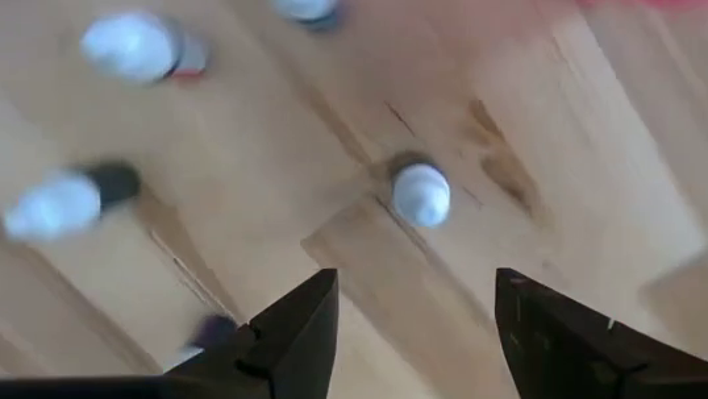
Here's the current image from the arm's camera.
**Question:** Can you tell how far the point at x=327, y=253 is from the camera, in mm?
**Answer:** 171

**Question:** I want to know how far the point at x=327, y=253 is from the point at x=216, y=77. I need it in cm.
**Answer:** 7.7

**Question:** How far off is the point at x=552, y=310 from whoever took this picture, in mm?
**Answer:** 76

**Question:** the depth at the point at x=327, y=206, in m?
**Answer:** 0.165

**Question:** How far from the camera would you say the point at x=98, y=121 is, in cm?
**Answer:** 16.2

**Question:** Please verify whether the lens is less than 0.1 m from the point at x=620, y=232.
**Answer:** no

